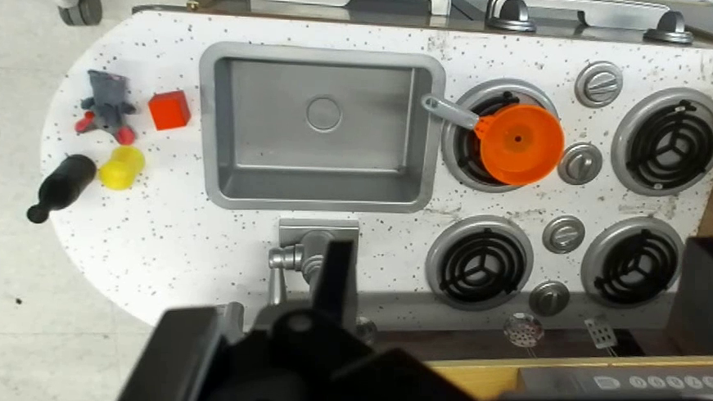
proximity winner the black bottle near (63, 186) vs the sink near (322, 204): the black bottle
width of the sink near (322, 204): 246 mm
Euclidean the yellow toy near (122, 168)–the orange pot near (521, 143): 412 mm
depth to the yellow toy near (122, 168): 607 mm
